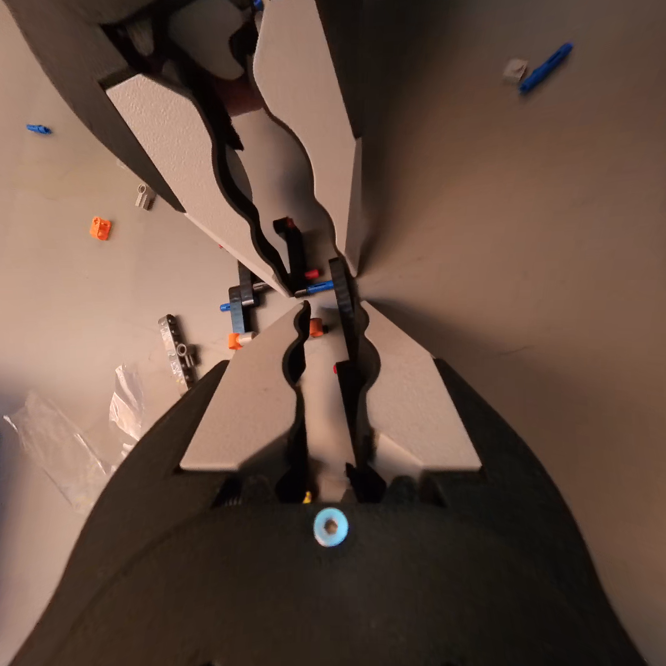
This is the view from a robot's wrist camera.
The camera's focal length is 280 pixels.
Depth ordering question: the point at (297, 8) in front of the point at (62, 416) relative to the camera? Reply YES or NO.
YES
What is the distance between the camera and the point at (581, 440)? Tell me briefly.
12.2 centimetres or so.
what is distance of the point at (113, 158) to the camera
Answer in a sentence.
That's 21.4 centimetres.
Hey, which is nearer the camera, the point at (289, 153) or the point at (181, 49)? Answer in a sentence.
The point at (181, 49) is closer to the camera.
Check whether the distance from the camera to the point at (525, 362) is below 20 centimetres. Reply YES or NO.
YES
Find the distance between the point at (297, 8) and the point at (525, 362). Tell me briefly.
About 15.4 centimetres apart.
